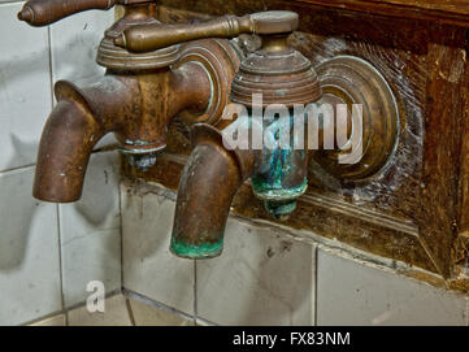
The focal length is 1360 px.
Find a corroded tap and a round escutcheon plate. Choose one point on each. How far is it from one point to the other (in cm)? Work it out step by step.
Corroded tap: at (270, 118), depth ≈ 80.6 cm
Round escutcheon plate: at (373, 122), depth ≈ 86.1 cm
Offset in the image plane ≈ 6.4 cm
Depth offset = 86.1 − 80.6 = 5.5 cm
Total distance = √(offset in the image plane² + depth offset²) = √(6.4² + 5.5²) = 8.4 cm
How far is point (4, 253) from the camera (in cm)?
96.5
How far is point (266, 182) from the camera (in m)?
0.816
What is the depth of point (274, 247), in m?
0.953
